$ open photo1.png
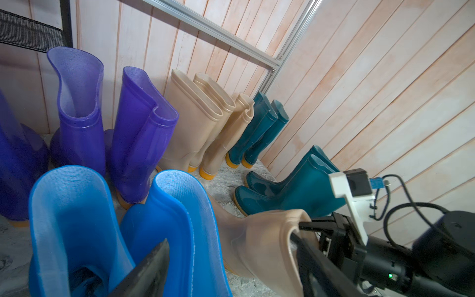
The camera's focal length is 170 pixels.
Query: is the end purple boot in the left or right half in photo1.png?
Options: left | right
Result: left
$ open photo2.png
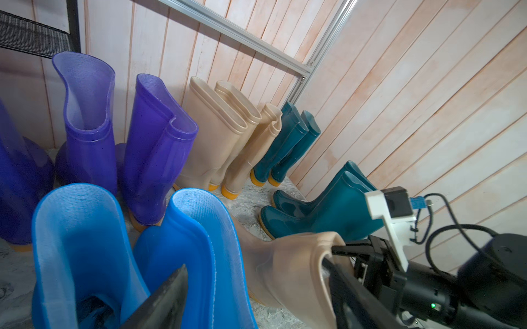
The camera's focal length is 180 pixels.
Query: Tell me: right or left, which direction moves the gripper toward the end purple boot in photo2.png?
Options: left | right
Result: left
